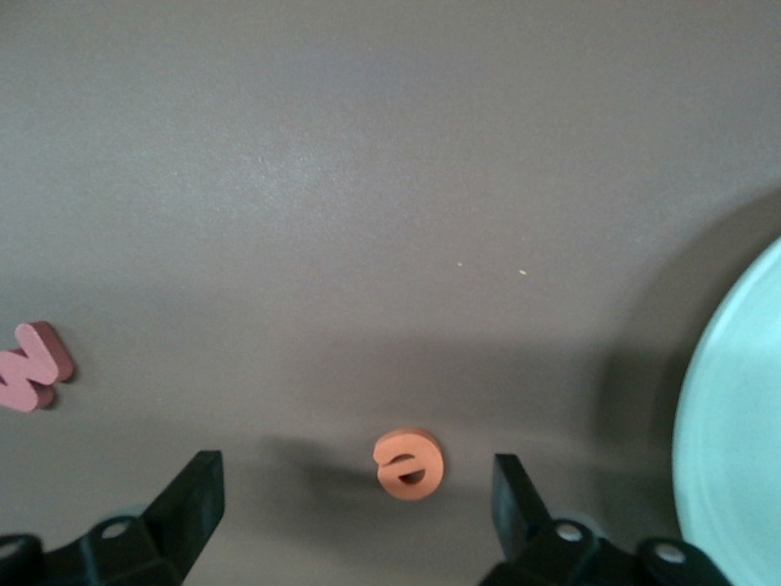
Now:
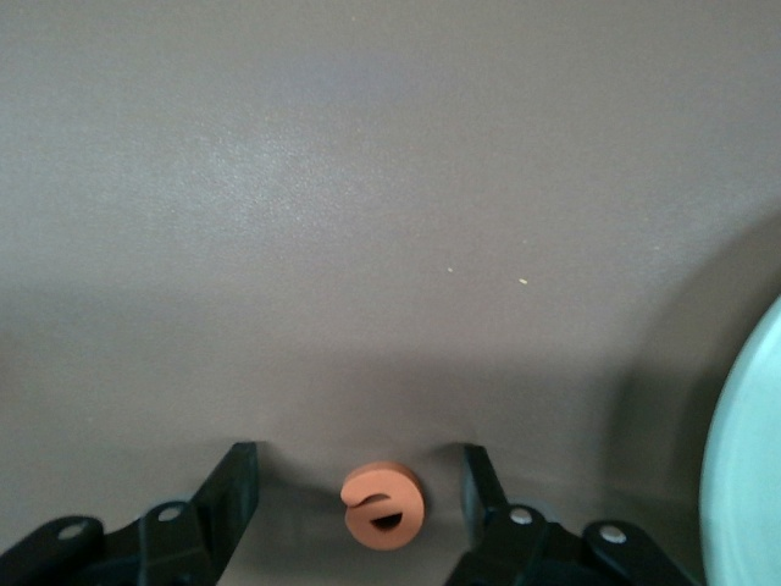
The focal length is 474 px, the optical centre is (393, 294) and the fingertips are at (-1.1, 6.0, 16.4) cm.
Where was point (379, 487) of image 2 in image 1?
[405, 448]
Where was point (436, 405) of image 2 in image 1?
[451, 380]
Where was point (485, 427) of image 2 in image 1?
[492, 398]
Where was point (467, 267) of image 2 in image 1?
[474, 262]
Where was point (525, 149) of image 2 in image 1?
[522, 156]
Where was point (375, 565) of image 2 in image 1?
[403, 513]
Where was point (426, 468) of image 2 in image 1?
[444, 432]
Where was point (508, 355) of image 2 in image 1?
[511, 336]
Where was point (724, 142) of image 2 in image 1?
[694, 146]
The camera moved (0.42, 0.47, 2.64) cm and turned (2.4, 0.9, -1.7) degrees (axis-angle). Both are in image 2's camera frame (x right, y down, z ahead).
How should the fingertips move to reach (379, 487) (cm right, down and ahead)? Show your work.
In image 1: (405, 448)
Lens distortion: small
With the camera's turn undone = (405, 448) rotated by (-2.4, -0.9, 1.7) degrees = (393, 470)
Parallax in y = 470 - 487 = -17 px
Pixels from centre = 470 - 294 = 176 px
Depth = (focal length * move down - pixels from centre * move ahead) / parallax = (474 * 0.47 - 176 * 2.64) / (-17) = (222.78 - 464.64) / (-17) = -241.86 / (-17) = 14.2 cm
Right of the camera = (x - centre x) * depth / focal length = (379 - 393) * 14.2 / 474 = -0.4 cm
Down from the camera = (y - centre y) * depth / focal length = (487 - 294) * 14.2 / 474 = 5.8 cm
Offset = (right, down, depth) - fingertips = (-0.4, 5.8, 14.2) - (-1.1, 6.0, 16.4) = (0.7, -0.2, -2.2) cm
Is that point where the fingertips would close? yes
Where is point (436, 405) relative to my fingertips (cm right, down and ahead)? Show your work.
In image 1: (451, 380)
Lens distortion: small
With the camera's turn undone = (451, 380) rotated by (-2.4, -0.9, 1.7) degrees = (441, 402)
Parallax in x = 441 - 436 = 5 px, too small to triangulate
Depth by eye ~ 15.2 cm
Right of the camera = (x - centre x) * depth / focal length = (436 - 393) * 15.2 / 474 = 1.4 cm
Down from the camera = (y - centre y) * depth / focal length = (405 - 294) * 15.2 / 474 = 3.6 cm
Offset = (right, down, depth) - fingertips = (1.4, 3.6, 15.2) - (-1.1, 6.0, 16.4) = (2.5, -2.4, -1.2) cm
Is that point where the fingertips would close? no
